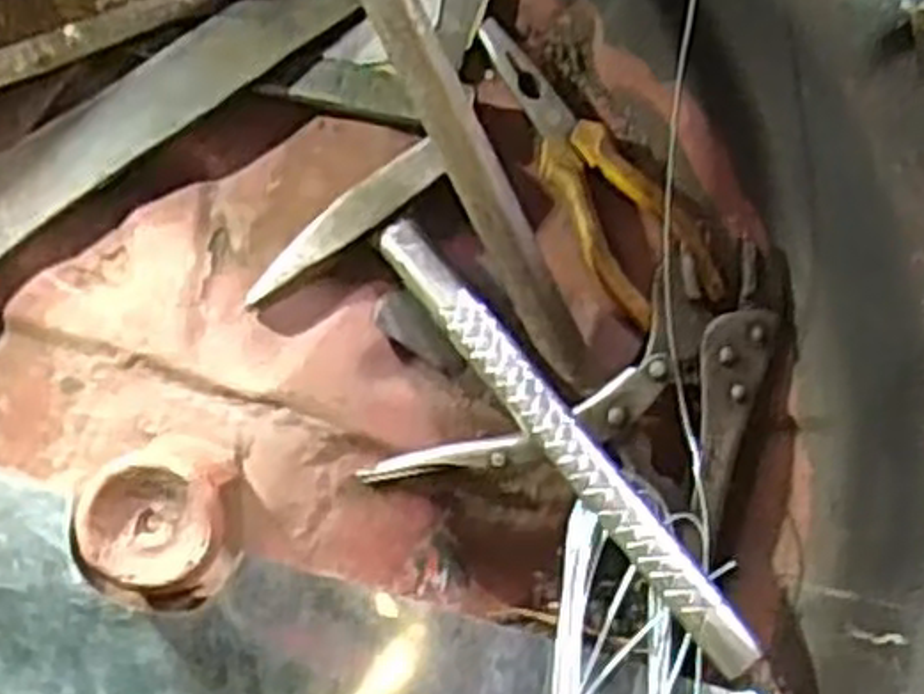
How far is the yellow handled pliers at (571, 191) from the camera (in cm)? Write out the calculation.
Edge pixels: (497, 21), (706, 298)
True size across the line of sight ≈ 16.3 cm
Apparent size = √((706 - 497)² + (298 - 21)²) = 347 px
Focal length ≈ 1180 px
Depth = focal length · true size / apparent size = 1180 · 16.3 / 347 = 55.4 cm
